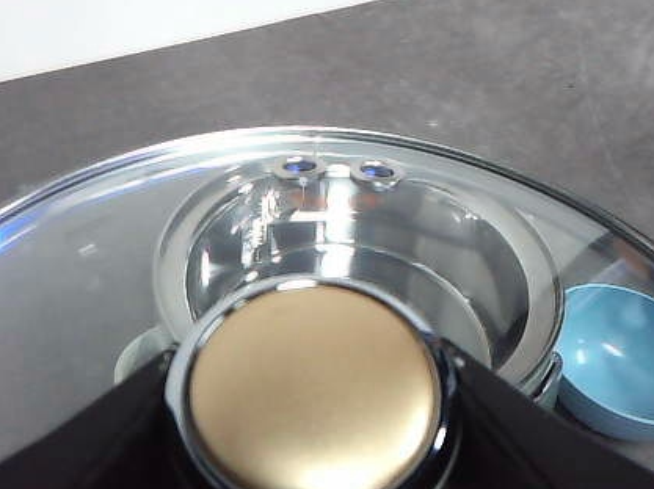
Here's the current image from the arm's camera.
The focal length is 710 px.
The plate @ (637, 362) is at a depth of 21 inches.
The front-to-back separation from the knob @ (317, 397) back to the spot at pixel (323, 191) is 4 inches.
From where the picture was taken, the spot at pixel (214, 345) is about 4 inches away.
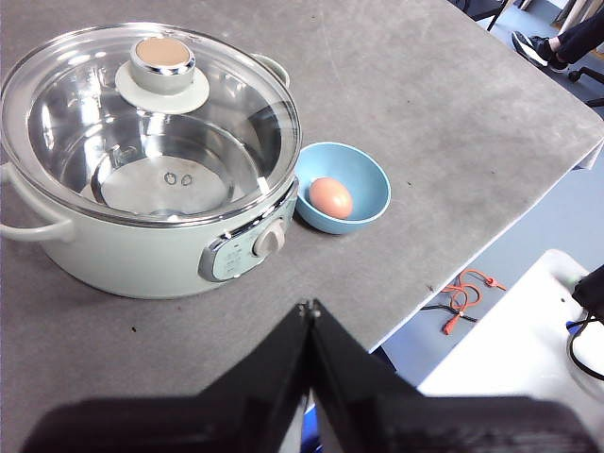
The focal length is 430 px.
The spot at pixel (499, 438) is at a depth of 2 inches.
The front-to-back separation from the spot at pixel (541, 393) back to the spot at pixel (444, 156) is 5 inches.
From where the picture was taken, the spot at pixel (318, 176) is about 21 inches away.
